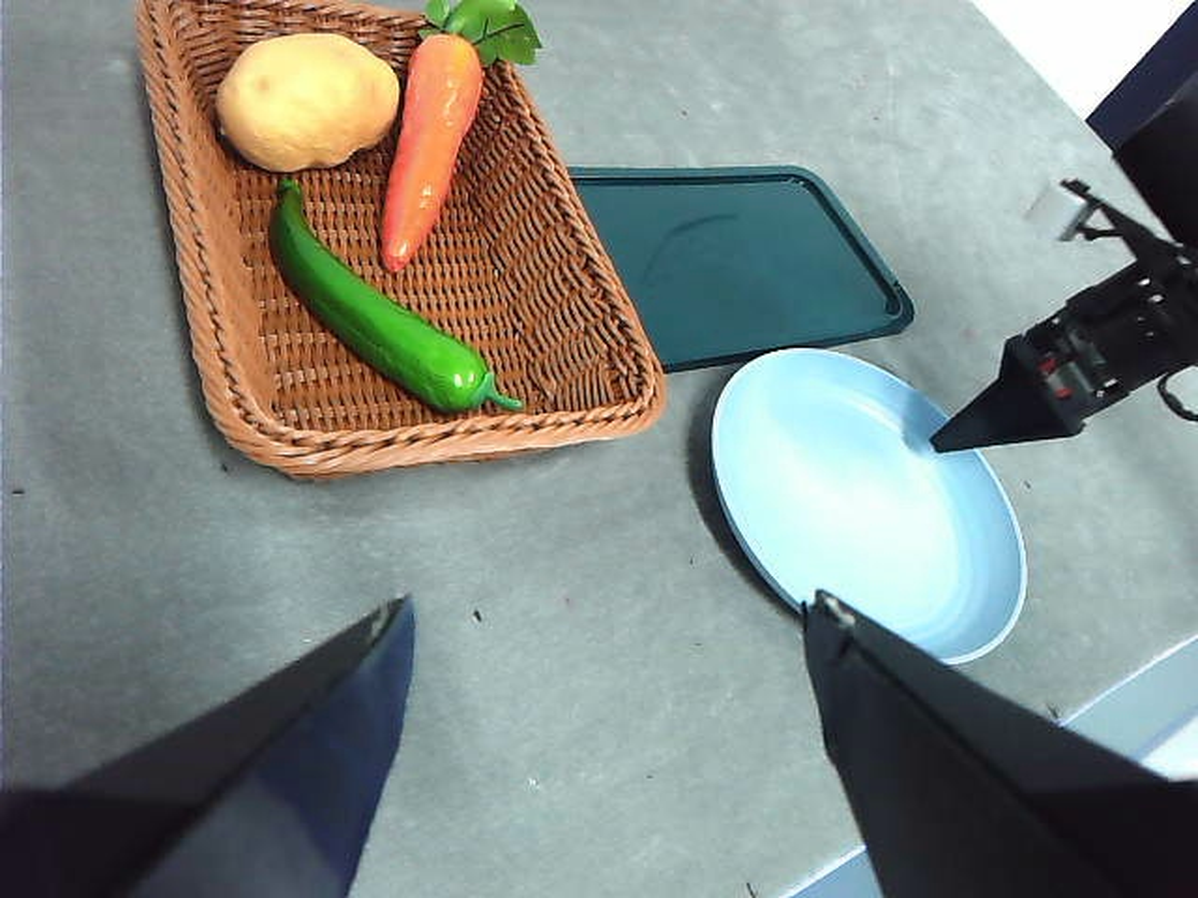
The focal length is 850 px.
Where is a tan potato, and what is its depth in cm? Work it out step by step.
Location: (307, 101)
Opposite edges: (216, 103), (397, 103)
Apparent size = 397 − 216 = 181 px
Physical size ≈ 8.6 cm
Distance = focal length × physical size ÷ apparent size = 850 × 8.6 ÷ 181 = 40.4 cm
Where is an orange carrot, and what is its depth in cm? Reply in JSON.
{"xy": [431, 139], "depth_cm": 43.5}
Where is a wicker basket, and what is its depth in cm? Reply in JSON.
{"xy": [594, 315], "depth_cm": 41.5}
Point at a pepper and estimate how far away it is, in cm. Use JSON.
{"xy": [377, 322], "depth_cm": 37.7}
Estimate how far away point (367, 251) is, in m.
0.435
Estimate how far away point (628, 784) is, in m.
0.347
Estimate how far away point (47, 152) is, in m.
0.399
